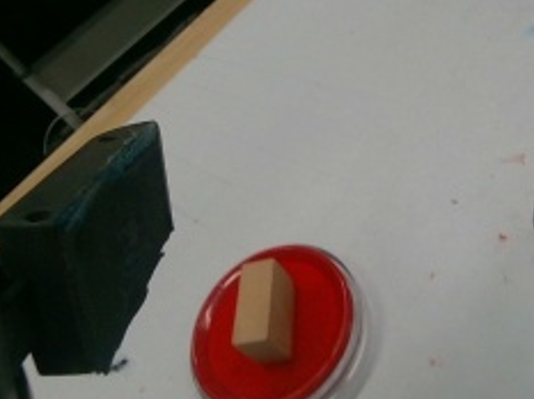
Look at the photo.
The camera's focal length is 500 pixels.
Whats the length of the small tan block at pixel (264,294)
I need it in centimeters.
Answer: 3.9 cm.
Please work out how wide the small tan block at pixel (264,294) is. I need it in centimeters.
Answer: 2.3 cm.
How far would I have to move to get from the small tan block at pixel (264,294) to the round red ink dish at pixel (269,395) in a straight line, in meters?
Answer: 0.039 m.
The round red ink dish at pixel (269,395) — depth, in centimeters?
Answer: 19.2 cm.
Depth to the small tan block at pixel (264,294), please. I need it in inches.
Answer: 7.6 in.
